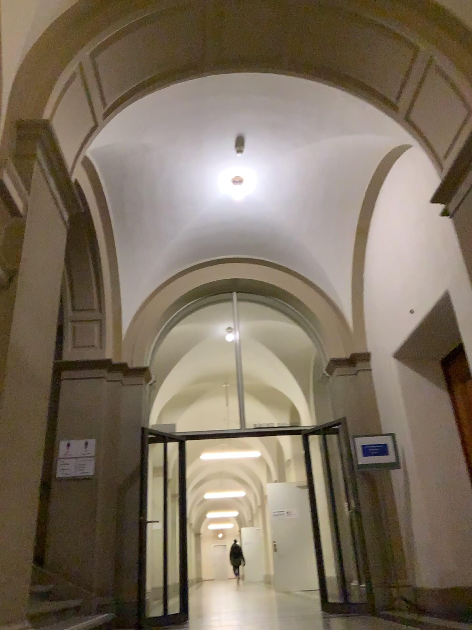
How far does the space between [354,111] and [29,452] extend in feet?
13.3

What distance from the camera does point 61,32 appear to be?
11.6 feet

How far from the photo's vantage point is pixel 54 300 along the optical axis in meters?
3.38

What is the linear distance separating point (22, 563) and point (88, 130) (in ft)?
9.94

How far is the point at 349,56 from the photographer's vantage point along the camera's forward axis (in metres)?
4.28

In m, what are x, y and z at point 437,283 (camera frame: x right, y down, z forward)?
(1.88, -0.24, 4.86)

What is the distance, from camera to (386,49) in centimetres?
406

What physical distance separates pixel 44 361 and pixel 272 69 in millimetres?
3144

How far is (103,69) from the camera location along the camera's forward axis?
3.94 meters

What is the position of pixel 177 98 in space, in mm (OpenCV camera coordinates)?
(-540, -1955, 4883)

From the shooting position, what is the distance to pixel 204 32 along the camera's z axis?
430 centimetres

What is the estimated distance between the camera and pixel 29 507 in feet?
8.73

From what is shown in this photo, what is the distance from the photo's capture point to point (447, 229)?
15.4 ft

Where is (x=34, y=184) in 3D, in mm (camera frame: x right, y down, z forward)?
(-1192, -736, 3115)

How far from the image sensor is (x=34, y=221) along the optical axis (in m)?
3.06

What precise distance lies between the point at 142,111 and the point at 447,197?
2775 mm
